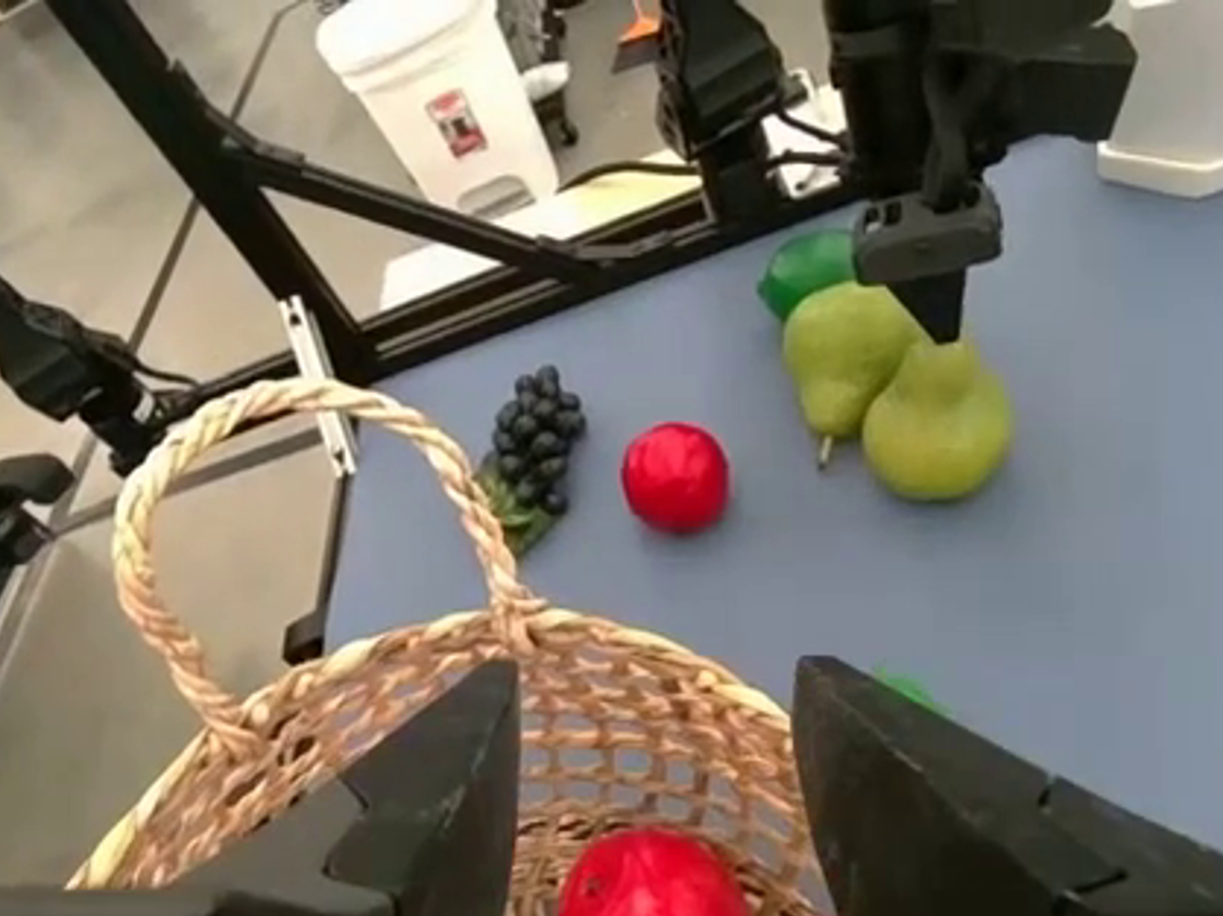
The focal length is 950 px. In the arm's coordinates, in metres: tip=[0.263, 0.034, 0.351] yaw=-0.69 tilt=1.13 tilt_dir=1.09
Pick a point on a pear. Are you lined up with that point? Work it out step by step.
Pear: pixel (940, 422)
Where the gripper would land, going straight down: below the picture
Error right in the picture ≈ 0.074 m
Error up in the picture ≈ 0.316 m
Picture right, in the arm's axes = (cos(yaw), sin(yaw)) = (cos(-0.69), sin(-0.69)) = (0.771, -0.637)
Picture up, in the arm's axes = (-sin(yaw), cos(yaw)) = (0.637, 0.771)
Move = error right × picture right + error up × picture up = 0.074 × (0.771, -0.637) + 0.316 × (0.637, 0.771) = (0.258, 0.196) m
New position = tip + move = (0.263, 0.034) + (0.258, 0.196) = (0.521, 0.230) m
Distance to move = √(0.258² + 0.196²) = 0.324 m
Lined up (within 0.02 m)? 0.324 ≥ 0.02, so no
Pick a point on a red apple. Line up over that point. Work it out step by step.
Red apple: pixel (653, 905)
Where the gripper would land, going straight down: below the picture
Error right in the picture ≈ -0.093 m
Error up in the picture ≈ 0.078 m
Picture right, in the arm's axes = (cos(yaw), sin(yaw)) = (cos(-0.69), sin(-0.69)) = (0.771, -0.637)
Picture up, in the arm's axes = (-sin(yaw), cos(yaw)) = (0.637, 0.771)
Move = error right × picture right + error up × picture up = -0.093 × (0.771, -0.637) + 0.078 × (0.637, 0.771) = (-0.022, 0.119) m
New position = tip + move = (0.263, 0.034) + (-0.022, 0.119) = (0.241, 0.153) m
Distance to move = √((-0.022)² + 0.119²) = 0.121 m
Already lined up (within 0.02 m)? 0.121 ≥ 0.02, so no
